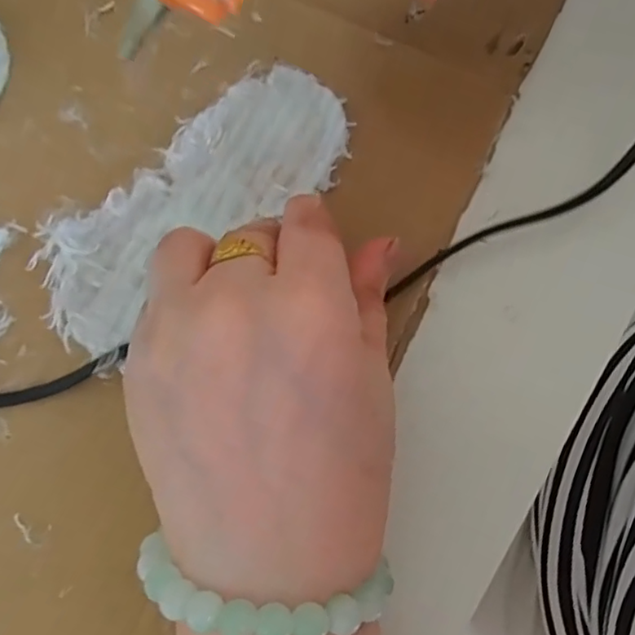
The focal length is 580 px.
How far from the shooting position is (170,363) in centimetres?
15.6

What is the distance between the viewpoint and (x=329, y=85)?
250 millimetres

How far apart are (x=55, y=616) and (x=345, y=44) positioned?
0.826 feet

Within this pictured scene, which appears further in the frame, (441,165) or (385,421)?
(441,165)

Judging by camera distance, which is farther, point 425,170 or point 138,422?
point 425,170

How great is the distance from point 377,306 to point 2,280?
0.15 meters

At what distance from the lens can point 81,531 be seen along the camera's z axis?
21.1 centimetres

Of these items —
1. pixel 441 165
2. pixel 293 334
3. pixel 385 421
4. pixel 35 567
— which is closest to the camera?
pixel 293 334

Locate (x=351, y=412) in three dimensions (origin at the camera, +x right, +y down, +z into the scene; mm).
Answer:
(9, 25, 152)

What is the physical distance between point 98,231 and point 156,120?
0.187ft

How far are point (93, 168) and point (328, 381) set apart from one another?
15.8 centimetres

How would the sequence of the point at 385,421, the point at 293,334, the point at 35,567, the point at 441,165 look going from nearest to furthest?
1. the point at 293,334
2. the point at 385,421
3. the point at 35,567
4. the point at 441,165

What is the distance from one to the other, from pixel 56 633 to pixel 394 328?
0.531ft

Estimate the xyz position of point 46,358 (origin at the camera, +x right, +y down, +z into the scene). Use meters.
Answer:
(-0.104, 0.016, 0.227)

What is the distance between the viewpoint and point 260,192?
0.24 meters

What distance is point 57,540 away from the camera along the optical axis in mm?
210

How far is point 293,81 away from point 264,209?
0.06 meters

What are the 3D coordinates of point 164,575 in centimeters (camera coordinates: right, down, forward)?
(-4.2, 7.1, 16.0)

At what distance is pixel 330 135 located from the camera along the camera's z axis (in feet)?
0.77

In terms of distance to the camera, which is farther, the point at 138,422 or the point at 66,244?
the point at 66,244

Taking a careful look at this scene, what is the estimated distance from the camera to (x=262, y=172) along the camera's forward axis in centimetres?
24.0

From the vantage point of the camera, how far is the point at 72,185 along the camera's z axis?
246 millimetres

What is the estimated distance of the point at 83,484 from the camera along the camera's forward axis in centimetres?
21.6
